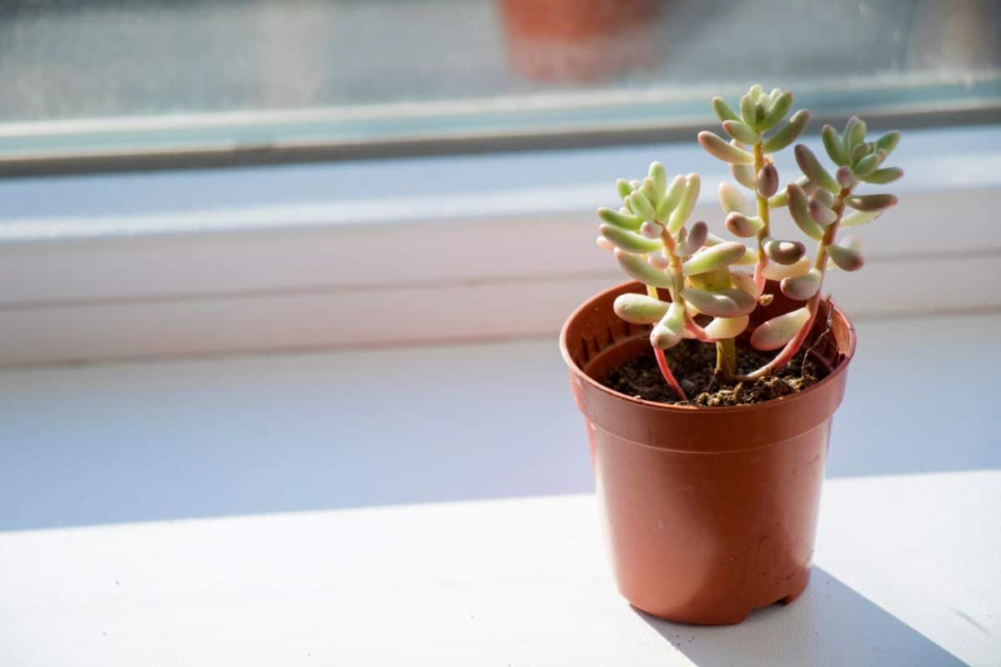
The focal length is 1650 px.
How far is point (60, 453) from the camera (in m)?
0.460
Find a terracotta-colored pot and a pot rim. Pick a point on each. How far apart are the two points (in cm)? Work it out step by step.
Terracotta-colored pot: at (705, 474), depth ≈ 35.6 cm
Pot rim: at (697, 408), depth ≈ 34.6 cm
Gap in the image plane ≈ 1.5 cm
Depth gap = 35.6 − 34.6 = 1.0 cm
Total distance = √(gap in the image plane² + depth gap²) = √(1.5² + 1.0²) = 1.8 cm
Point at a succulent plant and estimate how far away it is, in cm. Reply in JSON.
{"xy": [726, 262], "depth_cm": 34.4}
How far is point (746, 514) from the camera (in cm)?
36.1
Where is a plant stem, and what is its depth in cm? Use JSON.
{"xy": [812, 300], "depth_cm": 35.4}
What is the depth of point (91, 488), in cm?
44.5
